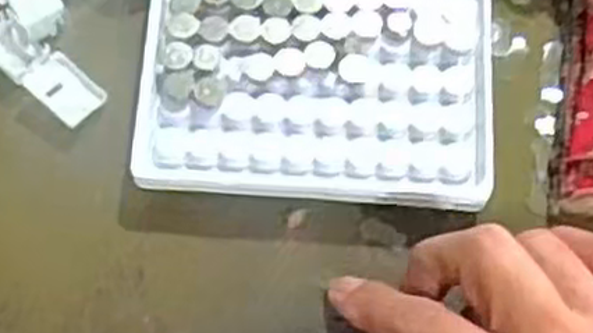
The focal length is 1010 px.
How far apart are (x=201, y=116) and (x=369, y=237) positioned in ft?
0.250

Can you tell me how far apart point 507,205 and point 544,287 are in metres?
0.067

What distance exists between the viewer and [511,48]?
0.399 meters

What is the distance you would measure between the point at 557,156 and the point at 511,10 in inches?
2.59

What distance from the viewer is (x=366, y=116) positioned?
37.2 centimetres

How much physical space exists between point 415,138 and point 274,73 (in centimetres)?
5.7

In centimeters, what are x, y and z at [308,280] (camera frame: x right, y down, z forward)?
(0.4, 4.1, 36.3)

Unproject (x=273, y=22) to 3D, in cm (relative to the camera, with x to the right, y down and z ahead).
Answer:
(-0.9, -5.3, 37.9)

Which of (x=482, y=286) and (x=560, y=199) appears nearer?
(x=482, y=286)

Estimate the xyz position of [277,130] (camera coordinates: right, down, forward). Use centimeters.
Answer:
(-0.7, -1.3, 37.1)

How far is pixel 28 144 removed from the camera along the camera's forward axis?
0.381 metres

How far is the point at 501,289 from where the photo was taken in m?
0.313

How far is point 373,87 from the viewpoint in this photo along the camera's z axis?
376 millimetres

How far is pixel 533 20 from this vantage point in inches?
15.95

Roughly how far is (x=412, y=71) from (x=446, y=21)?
0.024 metres

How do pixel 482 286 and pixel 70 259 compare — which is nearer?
pixel 482 286

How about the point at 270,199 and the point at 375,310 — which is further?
the point at 270,199

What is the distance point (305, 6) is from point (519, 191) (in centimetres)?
10.6

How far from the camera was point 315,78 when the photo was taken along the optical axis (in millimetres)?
375

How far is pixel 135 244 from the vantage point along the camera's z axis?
366 mm

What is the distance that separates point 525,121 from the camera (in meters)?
0.391
